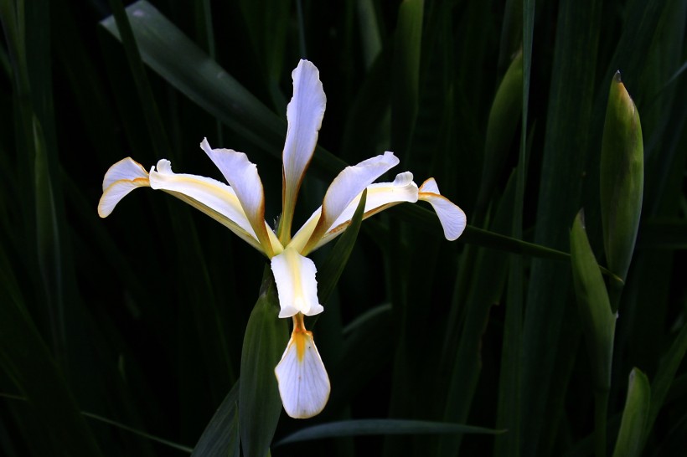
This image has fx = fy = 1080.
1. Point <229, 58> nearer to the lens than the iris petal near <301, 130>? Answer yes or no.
No.
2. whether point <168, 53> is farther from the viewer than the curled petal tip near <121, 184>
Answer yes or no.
Yes.
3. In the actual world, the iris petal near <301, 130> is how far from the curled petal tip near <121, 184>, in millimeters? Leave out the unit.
72
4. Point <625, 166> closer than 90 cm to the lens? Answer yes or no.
Yes.
